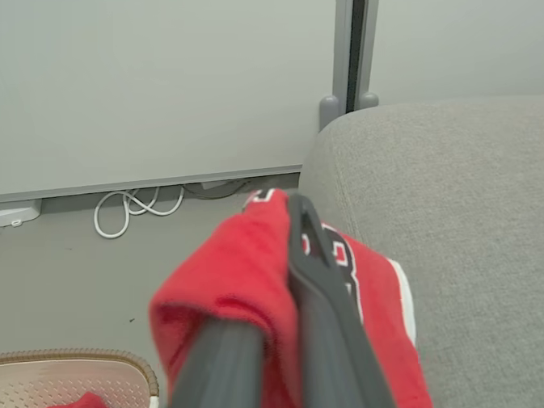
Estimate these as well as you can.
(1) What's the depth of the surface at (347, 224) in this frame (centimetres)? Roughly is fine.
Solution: approx. 36 cm
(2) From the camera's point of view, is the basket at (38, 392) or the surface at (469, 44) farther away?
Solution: the surface at (469, 44)
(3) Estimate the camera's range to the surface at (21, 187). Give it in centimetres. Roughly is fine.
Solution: approx. 85 cm
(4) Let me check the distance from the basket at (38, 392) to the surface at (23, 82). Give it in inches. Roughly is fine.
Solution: approx. 20 in
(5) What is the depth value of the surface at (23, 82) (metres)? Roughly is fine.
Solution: approx. 0.70 m
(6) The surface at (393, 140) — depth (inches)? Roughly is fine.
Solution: approx. 17 in
